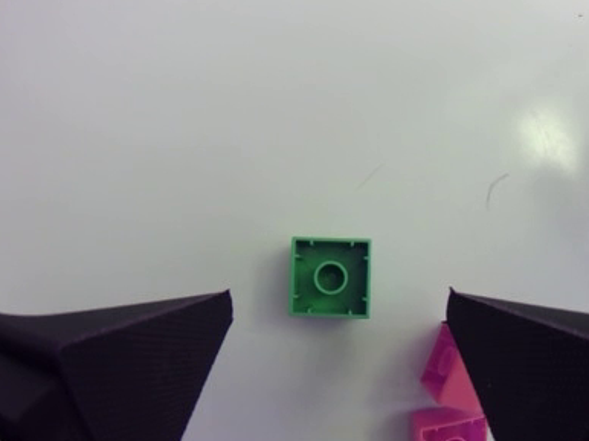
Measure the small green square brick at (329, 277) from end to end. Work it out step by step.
Actual size ≈ 3.2 cm
Endpoints: (328, 316), (331, 238)
Apparent size = √((331 − 328)² + (316 − 238)²) = 78 px
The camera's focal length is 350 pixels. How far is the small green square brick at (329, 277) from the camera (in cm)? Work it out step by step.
Distance = focal length × actual size / apparent size = 350 × 3.2 / 78 = 14.4 cm
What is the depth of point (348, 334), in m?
0.15
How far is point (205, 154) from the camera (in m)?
0.17
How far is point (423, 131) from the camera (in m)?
0.17
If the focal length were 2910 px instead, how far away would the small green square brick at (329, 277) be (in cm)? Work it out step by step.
Distance = focal length × actual size / apparent size = 2910 × 3.2 / 78 = 119.4 cm
